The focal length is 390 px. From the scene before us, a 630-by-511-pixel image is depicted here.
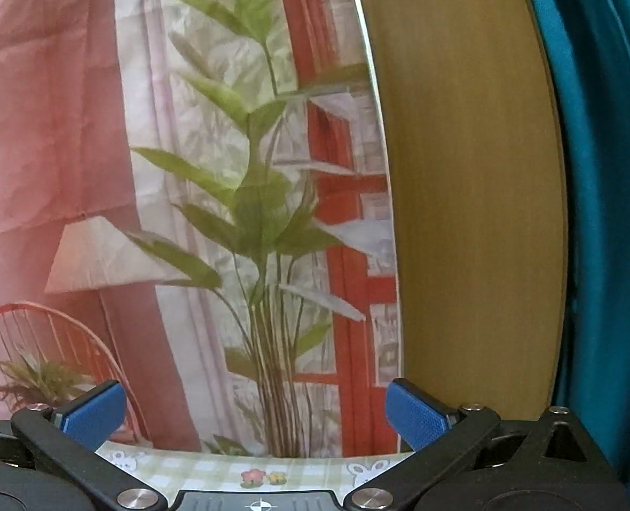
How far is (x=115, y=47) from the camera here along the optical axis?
0.534 metres

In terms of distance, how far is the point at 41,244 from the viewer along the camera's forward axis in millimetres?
584

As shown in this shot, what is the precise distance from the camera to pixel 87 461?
0.193 ft

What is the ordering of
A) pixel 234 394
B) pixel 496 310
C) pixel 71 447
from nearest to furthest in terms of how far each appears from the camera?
pixel 71 447 → pixel 496 310 → pixel 234 394

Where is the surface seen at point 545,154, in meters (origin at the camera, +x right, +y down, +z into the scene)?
(0.378, -0.168, 0.561)

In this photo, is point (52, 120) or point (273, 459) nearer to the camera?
point (52, 120)

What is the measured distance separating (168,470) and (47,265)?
431 mm

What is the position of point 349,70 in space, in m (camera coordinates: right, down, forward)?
(0.060, -0.279, 0.558)

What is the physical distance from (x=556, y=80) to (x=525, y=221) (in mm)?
246

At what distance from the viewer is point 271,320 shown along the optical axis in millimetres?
629

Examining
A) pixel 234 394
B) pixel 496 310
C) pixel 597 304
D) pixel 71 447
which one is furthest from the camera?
pixel 234 394

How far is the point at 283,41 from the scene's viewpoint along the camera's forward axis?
0.549 meters

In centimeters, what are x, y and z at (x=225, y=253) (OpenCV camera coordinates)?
(-13.8, -0.4, 60.6)

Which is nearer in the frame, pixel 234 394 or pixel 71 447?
pixel 71 447

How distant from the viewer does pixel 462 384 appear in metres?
0.648

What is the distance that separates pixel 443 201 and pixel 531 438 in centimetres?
57.0

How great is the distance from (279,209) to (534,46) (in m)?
0.518

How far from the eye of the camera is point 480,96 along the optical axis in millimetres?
571

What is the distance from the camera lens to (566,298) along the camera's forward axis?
0.594m

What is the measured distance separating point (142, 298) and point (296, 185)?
1.024 ft

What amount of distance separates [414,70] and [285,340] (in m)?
0.484

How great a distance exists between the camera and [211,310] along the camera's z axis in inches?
24.68

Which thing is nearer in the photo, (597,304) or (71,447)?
(71,447)
